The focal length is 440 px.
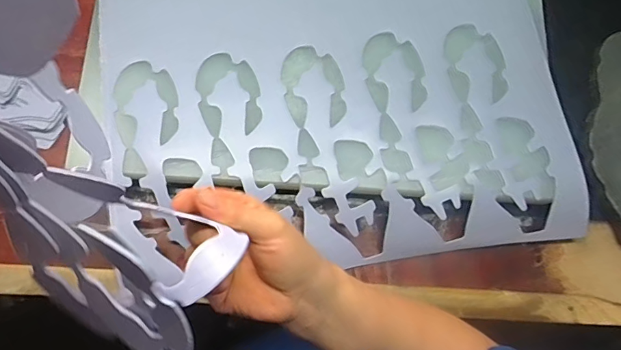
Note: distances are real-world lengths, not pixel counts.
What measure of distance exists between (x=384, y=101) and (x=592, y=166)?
0.901 feet

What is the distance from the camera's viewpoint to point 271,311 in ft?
0.978

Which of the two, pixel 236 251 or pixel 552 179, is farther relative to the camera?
pixel 552 179

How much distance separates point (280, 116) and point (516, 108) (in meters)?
0.296

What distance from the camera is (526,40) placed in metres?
0.596

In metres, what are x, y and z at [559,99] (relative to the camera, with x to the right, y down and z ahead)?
(0.312, -0.095, 0.580)

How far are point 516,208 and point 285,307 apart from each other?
0.364 meters

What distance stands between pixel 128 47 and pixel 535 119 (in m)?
0.518

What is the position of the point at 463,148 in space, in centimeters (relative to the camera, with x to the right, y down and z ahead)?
(18.5, -3.3, 55.5)

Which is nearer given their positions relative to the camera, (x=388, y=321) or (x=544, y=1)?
(x=388, y=321)

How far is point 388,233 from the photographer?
0.547m

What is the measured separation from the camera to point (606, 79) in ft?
2.018

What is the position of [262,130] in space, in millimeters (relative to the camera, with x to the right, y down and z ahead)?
(-60, -55, 532)

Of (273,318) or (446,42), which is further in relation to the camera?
(446,42)

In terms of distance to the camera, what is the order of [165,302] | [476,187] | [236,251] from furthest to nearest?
[476,187] → [236,251] → [165,302]

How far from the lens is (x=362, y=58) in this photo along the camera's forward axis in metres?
0.570

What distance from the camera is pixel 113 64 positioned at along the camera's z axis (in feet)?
1.732

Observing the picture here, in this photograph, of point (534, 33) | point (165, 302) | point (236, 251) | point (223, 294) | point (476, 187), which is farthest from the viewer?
point (534, 33)

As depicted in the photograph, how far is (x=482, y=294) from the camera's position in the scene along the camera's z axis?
0.538 meters

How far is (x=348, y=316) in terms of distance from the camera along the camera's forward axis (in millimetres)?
326

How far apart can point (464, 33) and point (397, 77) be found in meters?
0.110

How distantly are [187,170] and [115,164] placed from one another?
0.085 metres

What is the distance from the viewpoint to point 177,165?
0.511 metres
